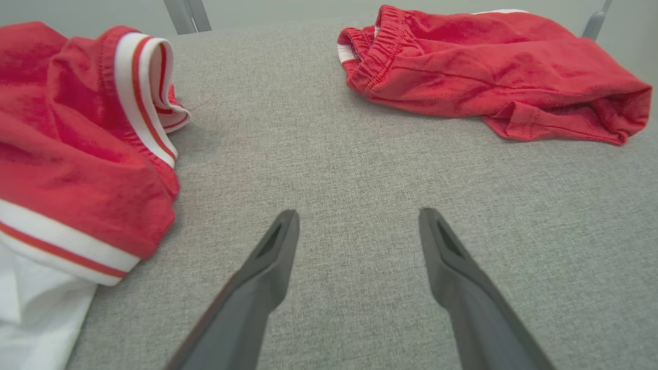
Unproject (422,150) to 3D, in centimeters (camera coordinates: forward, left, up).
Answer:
(19.4, -6.1, 2.2)

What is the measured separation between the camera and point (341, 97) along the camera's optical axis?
23.5 centimetres

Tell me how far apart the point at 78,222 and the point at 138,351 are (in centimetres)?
6.2

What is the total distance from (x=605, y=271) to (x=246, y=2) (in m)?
0.72

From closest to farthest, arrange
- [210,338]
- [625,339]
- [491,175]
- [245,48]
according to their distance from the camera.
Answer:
[210,338], [625,339], [491,175], [245,48]

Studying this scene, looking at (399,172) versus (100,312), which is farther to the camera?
(399,172)

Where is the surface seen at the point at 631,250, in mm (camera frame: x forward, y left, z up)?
(146, -163, -35)

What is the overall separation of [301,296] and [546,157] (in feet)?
0.58

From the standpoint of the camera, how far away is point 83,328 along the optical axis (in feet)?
0.45

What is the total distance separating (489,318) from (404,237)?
0.09 meters

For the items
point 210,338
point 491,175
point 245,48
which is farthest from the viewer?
point 245,48

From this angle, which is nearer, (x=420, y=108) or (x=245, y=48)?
(x=420, y=108)

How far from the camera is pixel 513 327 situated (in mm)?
62

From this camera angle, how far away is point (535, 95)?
0.626ft

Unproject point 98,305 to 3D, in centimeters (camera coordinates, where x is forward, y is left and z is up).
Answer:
(14.4, 10.9, -5.7)

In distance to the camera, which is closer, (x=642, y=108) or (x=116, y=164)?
(x=116, y=164)

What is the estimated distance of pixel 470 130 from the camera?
20.4cm

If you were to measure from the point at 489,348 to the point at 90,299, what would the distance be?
0.17 m

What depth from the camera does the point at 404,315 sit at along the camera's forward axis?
0.439 feet

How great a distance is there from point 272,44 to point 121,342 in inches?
11.03

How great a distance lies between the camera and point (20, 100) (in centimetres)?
15.0

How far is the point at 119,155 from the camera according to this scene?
158 mm

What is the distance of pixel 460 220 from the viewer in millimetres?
160
